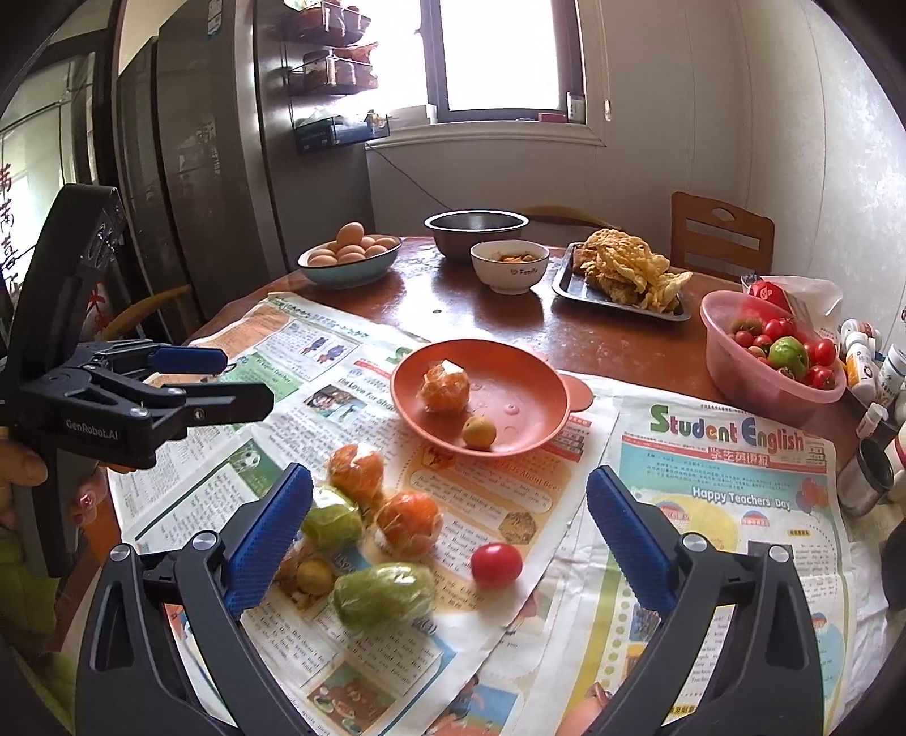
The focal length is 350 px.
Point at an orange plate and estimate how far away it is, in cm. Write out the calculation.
Location: (526, 390)
Edges: (390, 389), (567, 407)
Size in the image = √((567 - 390)² + (407 - 389)²) = 178 px
Real size ≈ 14.7 cm
Distance = focal length × real size / size in the image = 350 × 14.7 / 178 = 28.9 cm
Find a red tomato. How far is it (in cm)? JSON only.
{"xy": [495, 563], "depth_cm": 16.9}
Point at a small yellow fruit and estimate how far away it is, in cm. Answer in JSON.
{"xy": [479, 433], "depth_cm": 24.8}
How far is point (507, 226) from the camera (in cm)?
63.7
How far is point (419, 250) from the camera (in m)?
0.69
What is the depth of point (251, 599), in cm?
6.1
